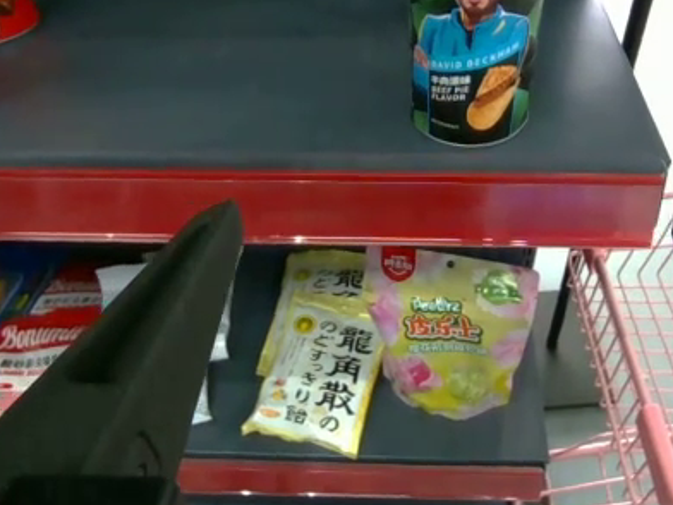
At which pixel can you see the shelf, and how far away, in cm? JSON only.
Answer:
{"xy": [260, 83], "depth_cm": 36.1}

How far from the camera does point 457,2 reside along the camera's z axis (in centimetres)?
23.3

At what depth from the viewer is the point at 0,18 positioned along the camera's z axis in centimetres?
42.8

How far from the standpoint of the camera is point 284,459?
640mm

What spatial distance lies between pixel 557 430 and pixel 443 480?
596 millimetres

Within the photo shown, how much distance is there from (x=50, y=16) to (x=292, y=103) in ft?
0.822

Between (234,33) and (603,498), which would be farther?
(603,498)

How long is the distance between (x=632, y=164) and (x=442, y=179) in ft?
0.320

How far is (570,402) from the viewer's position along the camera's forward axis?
3.669ft

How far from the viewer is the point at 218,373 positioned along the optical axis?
2.338 ft

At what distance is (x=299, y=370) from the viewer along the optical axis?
2.215 ft

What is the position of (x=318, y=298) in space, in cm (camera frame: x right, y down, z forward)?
(-2.0, 5.9, 73.9)

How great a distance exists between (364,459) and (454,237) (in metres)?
0.404

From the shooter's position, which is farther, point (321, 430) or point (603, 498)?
point (603, 498)

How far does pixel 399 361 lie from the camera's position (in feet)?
1.997

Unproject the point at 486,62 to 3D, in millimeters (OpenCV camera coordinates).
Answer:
(69, -87, 251)

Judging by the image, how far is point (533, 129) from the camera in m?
0.295

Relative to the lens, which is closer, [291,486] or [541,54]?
[541,54]
